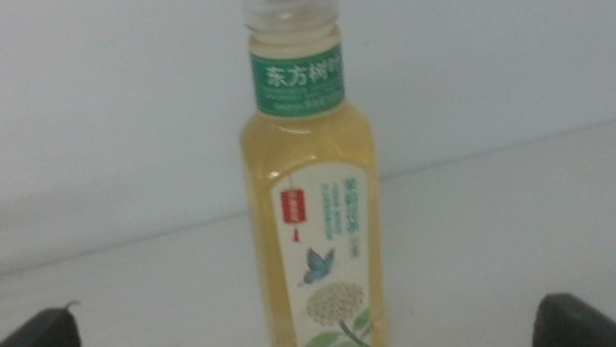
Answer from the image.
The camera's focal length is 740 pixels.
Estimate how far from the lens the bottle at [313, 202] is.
The distance between the lens and the bottle at [313, 202] is 33.6cm.

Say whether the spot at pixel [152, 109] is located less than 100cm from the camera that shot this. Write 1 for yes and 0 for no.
1

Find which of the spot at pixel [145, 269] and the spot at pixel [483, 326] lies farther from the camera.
Between the spot at pixel [145, 269] and the spot at pixel [483, 326], the more distant from the lens is the spot at pixel [145, 269].

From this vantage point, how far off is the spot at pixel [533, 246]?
The spot at pixel [533, 246] lies at roughly 47.6cm from the camera.

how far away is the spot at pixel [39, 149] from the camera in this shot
The camera sees the spot at pixel [39, 149] at a depth of 46.8cm.

